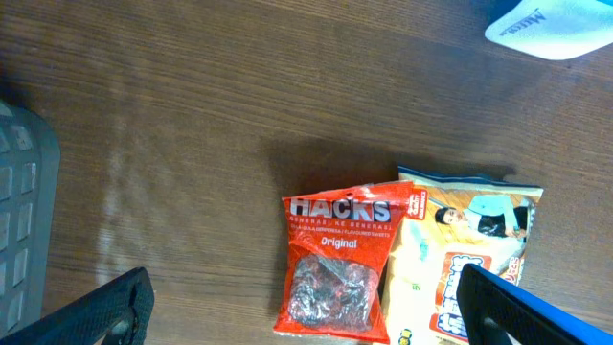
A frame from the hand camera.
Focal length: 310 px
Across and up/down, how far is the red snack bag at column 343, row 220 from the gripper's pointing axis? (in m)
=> right by 0.031 and down by 0.085
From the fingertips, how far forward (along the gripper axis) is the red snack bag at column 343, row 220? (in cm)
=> 15.6
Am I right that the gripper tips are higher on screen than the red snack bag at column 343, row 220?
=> no
